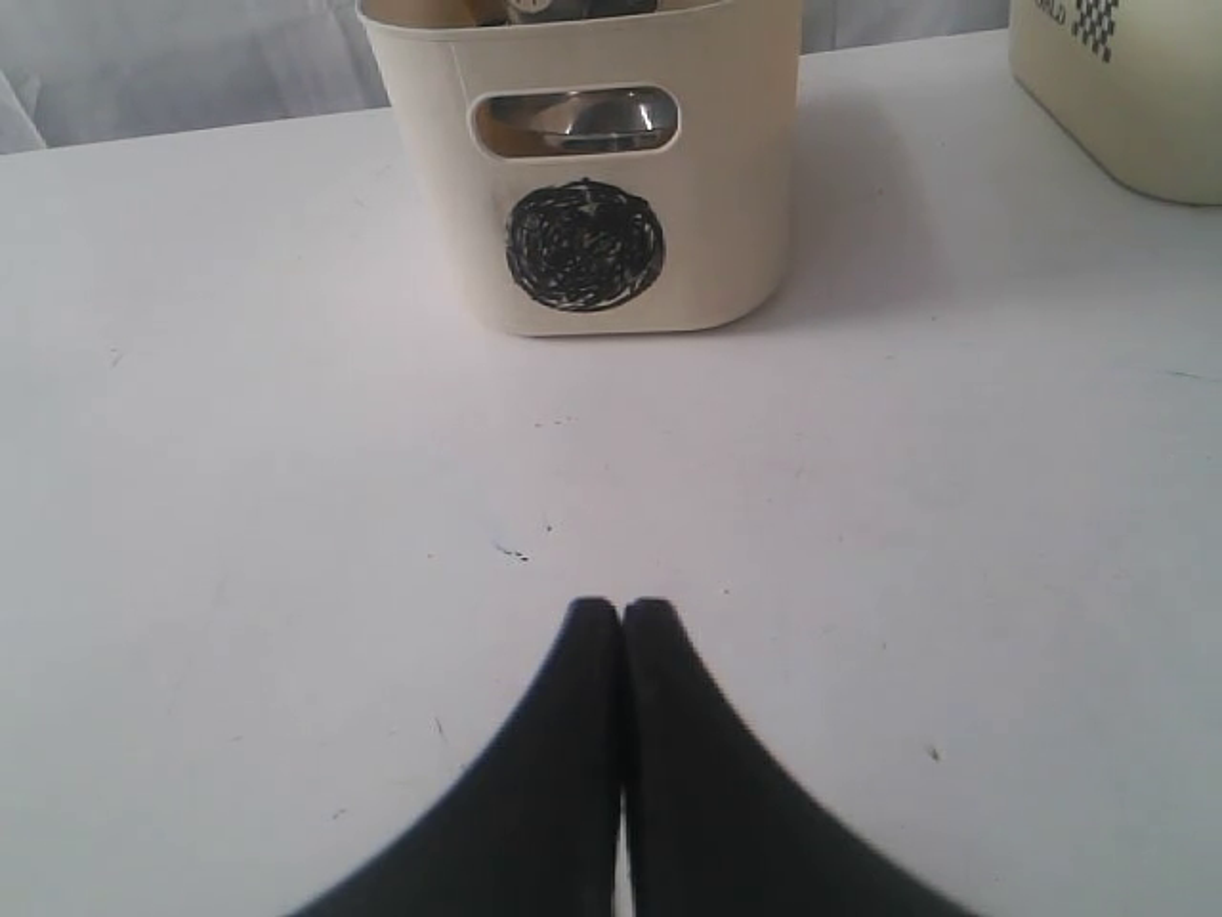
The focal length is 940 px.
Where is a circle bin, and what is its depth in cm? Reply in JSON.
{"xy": [600, 157], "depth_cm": 36.1}
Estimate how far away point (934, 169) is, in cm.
52.2
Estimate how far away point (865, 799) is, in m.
0.247
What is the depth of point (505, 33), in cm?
33.0
